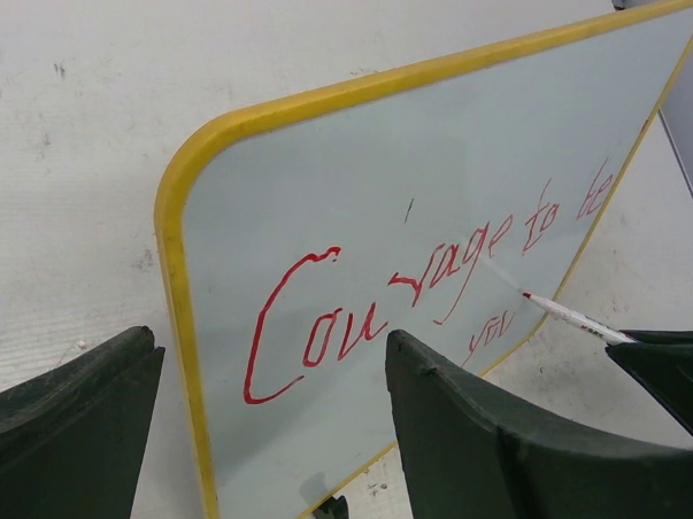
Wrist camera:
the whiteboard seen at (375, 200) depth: 178 mm.
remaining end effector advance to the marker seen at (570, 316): 126 mm.
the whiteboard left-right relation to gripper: Right.
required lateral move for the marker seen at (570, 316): Right.
